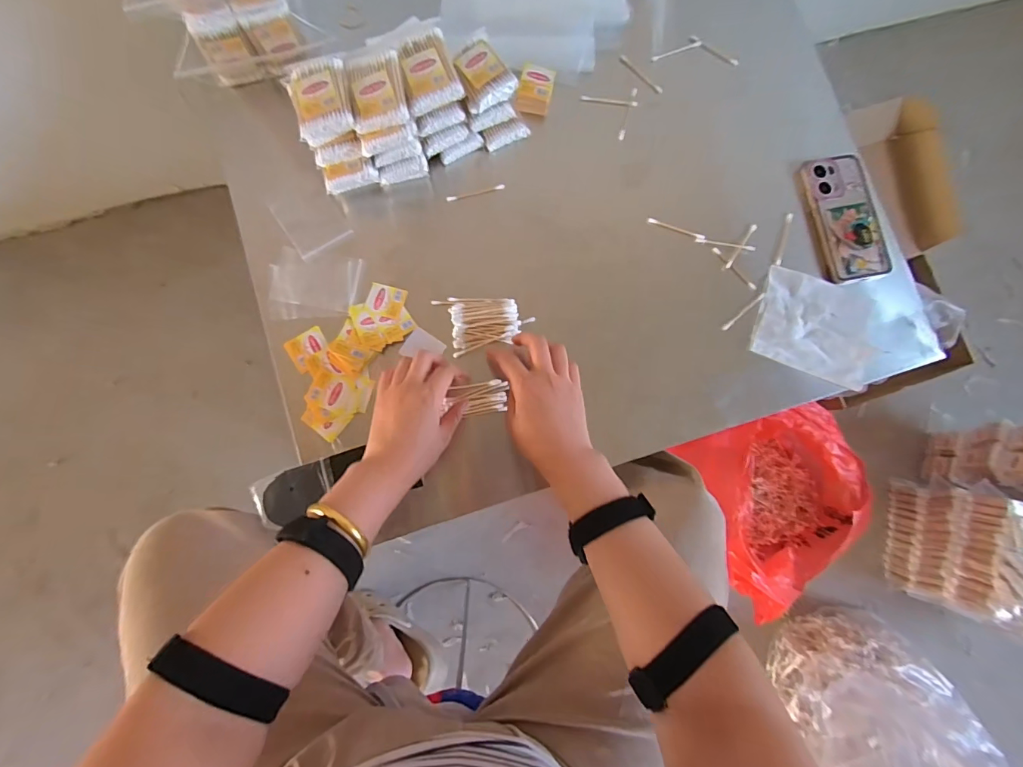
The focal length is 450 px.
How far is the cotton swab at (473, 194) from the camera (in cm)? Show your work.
Edge pixels: (446, 200), (505, 186)
Real size ~ 7.5 cm
Size in pixels = sqrt((505 - 446)**2 + (200 - 186)**2) = 61 px
Distance = focal length * real size / size in pixels = 450 * 7.5 / 61 = 55.3 cm
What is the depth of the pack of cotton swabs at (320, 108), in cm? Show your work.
Edge pixels: (309, 60), (333, 140)
Real size ~ 8.6 cm
Size in pixels = sqrt((333 - 309)**2 + (140 - 60)**2) = 84 px
Distance = focal length * real size / size in pixels = 450 * 8.6 / 84 = 46.1 cm
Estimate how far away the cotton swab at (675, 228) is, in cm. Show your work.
Edge pixels: (646, 219), (705, 239)
Real size ~ 7.8 cm
Size in pixels = sqrt((705 - 646)**2 + (239 - 219)**2) = 62 px
Distance = focal length * real size / size in pixels = 450 * 7.8 / 62 = 56.6 cm
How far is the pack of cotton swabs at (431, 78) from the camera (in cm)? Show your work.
Edge pixels: (410, 36), (440, 108)
Real size ~ 8.2 cm
Size in pixels = sqrt((440 - 410)**2 + (108 - 36)**2) = 78 px
Distance = focal length * real size / size in pixels = 450 * 8.2 / 78 = 47.3 cm
